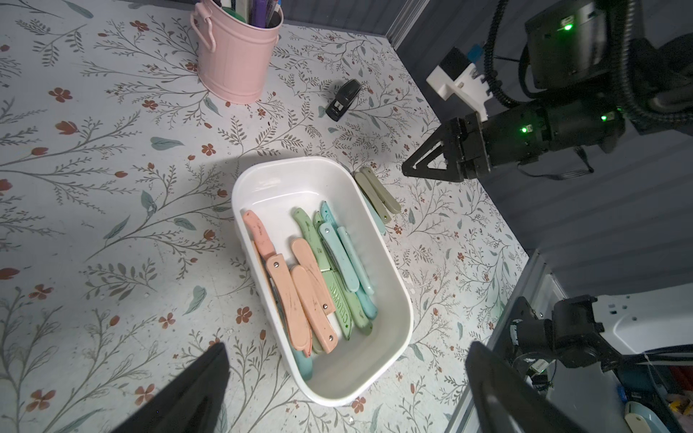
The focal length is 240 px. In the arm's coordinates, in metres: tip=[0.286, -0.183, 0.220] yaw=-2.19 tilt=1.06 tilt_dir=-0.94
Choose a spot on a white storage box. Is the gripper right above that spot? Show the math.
White storage box: at (278, 187)
Where the gripper would land: (249, 359)
Gap right in the image ≈ -0.002 m
Gap up in the image ≈ 0.187 m
Image right, in the arm's axes = (cos(yaw), sin(yaw)) = (cos(-2.19), sin(-2.19)) = (-0.580, -0.814)
Image up, in the arm's axes = (-sin(yaw), cos(yaw)) = (0.814, -0.580)
Move = gap right * image right + gap up * image up = -0.002 * (-0.580, -0.814) + 0.187 * (0.814, -0.580) = (0.153, -0.107) m
Target = tip + move = (0.286, -0.183) + (0.153, -0.107) = (0.439, -0.290) m
Length of the move = sqrt(0.153^2 + (-0.107)^2) = 0.187 m
Lined up (within 0.02 m)? 0.187 >= 0.02, so no
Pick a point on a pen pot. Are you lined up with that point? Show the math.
Pen pot: at (234, 53)
Where the gripper would land: (249, 359)
Gap right in the image ≈ -0.088 m
Gap up in the image ≈ 0.312 m
Image right, in the arm's axes = (cos(yaw), sin(yaw)) = (cos(-2.19), sin(-2.19)) = (-0.580, -0.814)
Image up, in the arm's axes = (-sin(yaw), cos(yaw)) = (0.814, -0.580)
Move = gap right * image right + gap up * image up = -0.088 * (-0.580, -0.814) + 0.312 * (0.814, -0.580) = (0.305, -0.109) m
Target = tip + move = (0.286, -0.183) + (0.305, -0.109) = (0.591, -0.292) m
Length of the move = sqrt(0.305^2 + (-0.109)^2) = 0.324 m
Lined up (within 0.02 m)? 0.324 >= 0.02, so no
